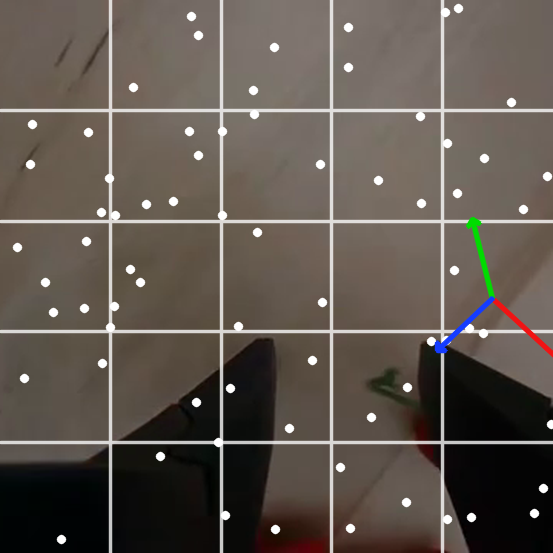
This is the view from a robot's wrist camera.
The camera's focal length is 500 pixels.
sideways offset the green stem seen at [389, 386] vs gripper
Right 12 millimetres

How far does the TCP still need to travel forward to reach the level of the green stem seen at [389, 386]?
10 millimetres

